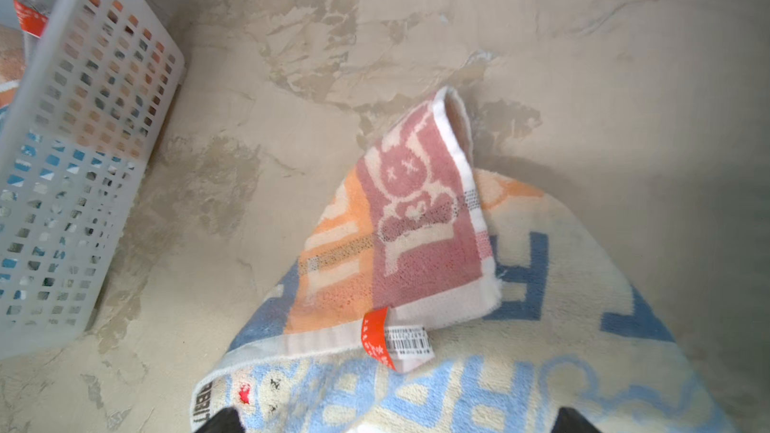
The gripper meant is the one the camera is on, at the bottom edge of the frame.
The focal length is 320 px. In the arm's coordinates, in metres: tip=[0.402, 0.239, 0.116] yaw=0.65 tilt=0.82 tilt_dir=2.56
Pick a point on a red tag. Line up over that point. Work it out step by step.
Red tag: pixel (372, 324)
Going straight down, the gripper lands at: (443, 398)
Gap right in the picture ≈ -0.030 m
Gap up in the picture ≈ 0.034 m
Picture right, in the arm's axes = (cos(yaw), sin(yaw)) = (cos(0.65), sin(0.65)) = (0.796, 0.605)
Picture up, in the arm's axes = (-sin(yaw), cos(yaw)) = (-0.605, 0.796)
Move = gap right × picture right + gap up × picture up = -0.030 × (0.796, 0.605) + 0.034 × (-0.605, 0.796) = (-0.044, 0.009) m
Target = tip + move = (0.402, 0.239) + (-0.044, 0.009) = (0.358, 0.248) m
Length of the move = √((-0.044)² + 0.009²) = 0.045 m
Lined up already (within 0.02 m)? 0.045 ≥ 0.02, so no
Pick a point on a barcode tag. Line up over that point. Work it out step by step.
Barcode tag: pixel (407, 338)
Going straight down, the gripper lands at: (443, 398)
Gap right in the picture ≈ -0.011 m
Gap up in the picture ≈ 0.027 m
Picture right, in the arm's axes = (cos(yaw), sin(yaw)) = (cos(0.65), sin(0.65)) = (0.796, 0.605)
Picture up, in the arm's axes = (-sin(yaw), cos(yaw)) = (-0.605, 0.796)
Move = gap right × picture right + gap up × picture up = -0.011 × (0.796, 0.605) + 0.027 × (-0.605, 0.796) = (-0.025, 0.015) m
Target = tip + move = (0.402, 0.239) + (-0.025, 0.015) = (0.377, 0.254) m
Length of the move = √((-0.025)² + 0.015²) = 0.029 m
Lined up already (within 0.02 m)? 0.029 ≥ 0.02, so no
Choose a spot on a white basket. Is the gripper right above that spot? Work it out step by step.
White basket: pixel (38, 229)
Going straight down, the gripper lands at: (443, 398)
Gap right in the picture ≈ -0.286 m
Gap up in the picture ≈ 0.103 m
Picture right, in the arm's axes = (cos(yaw), sin(yaw)) = (cos(0.65), sin(0.65)) = (0.796, 0.605)
Picture up, in the arm's axes = (-sin(yaw), cos(yaw)) = (-0.605, 0.796)
Move = gap right × picture right + gap up × picture up = -0.286 × (0.796, 0.605) + 0.103 × (-0.605, 0.796) = (-0.290, -0.091) m
Target = tip + move = (0.402, 0.239) + (-0.290, -0.091) = (0.112, 0.148) m
Length of the move = √((-0.290)² + (-0.091)²) = 0.304 m
Lined up (within 0.02 m)? 0.304 ≥ 0.02, so no
